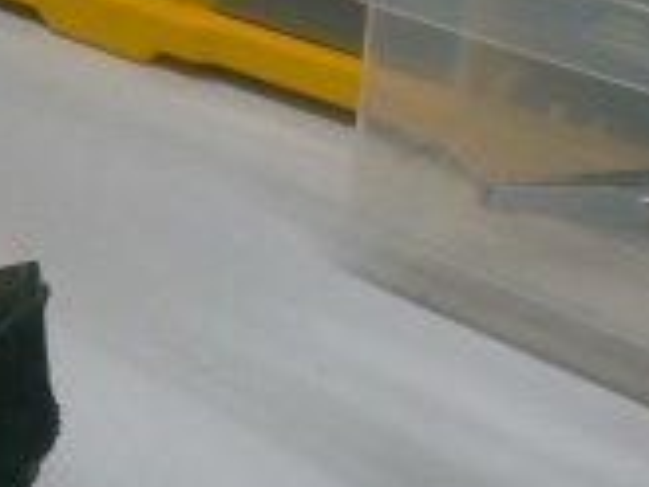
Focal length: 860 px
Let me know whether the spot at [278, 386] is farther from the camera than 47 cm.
No.
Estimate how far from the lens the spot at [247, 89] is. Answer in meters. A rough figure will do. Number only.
0.34
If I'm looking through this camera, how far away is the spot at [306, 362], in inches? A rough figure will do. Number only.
9
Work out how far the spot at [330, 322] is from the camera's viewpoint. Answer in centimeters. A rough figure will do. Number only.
23
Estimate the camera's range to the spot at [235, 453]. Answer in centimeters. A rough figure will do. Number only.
19
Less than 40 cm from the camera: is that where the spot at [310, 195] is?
Yes.
